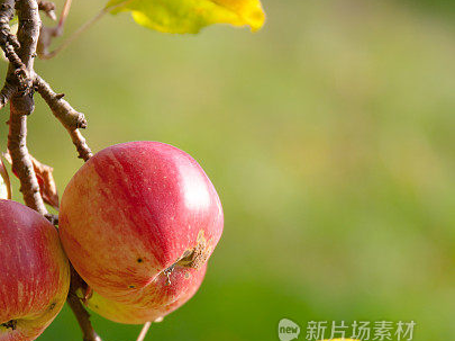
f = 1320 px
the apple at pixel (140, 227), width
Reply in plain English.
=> About 6.9 centimetres, judging by the image.
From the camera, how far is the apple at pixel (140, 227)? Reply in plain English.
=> That's 50.0 centimetres.
